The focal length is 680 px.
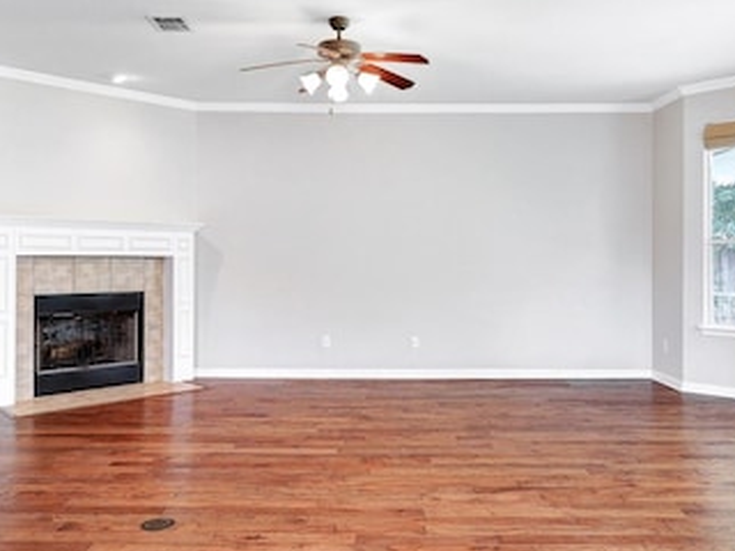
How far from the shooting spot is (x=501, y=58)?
208 inches

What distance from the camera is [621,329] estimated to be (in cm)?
695

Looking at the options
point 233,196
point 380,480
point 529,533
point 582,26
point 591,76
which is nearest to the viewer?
point 529,533

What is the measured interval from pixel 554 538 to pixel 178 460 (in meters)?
2.28

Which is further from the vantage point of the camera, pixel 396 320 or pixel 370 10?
pixel 396 320

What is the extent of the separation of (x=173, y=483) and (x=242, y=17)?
289 cm

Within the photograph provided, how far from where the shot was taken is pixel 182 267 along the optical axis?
6590 mm

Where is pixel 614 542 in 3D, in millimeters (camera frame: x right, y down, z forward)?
(1067, 1151, 2984)

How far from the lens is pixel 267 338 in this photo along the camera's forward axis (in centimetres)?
694

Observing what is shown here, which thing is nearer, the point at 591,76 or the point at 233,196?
the point at 591,76

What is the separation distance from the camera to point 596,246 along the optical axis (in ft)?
22.7

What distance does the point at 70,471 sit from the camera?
3.95m

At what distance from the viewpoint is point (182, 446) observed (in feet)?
14.7

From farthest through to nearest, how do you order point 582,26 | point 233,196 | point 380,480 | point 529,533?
point 233,196, point 582,26, point 380,480, point 529,533

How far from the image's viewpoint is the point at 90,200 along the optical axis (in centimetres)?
623

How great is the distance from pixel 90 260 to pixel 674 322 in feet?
18.0

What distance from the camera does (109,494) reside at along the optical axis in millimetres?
3576

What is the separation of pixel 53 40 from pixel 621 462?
4.82 metres

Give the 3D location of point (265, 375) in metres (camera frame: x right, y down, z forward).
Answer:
(-1.03, 1.00, 6.91)

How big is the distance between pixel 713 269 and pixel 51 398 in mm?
5976

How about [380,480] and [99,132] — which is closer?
[380,480]

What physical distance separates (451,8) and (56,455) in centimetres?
373

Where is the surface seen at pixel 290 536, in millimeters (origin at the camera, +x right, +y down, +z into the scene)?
(-342, 1155, 3068)
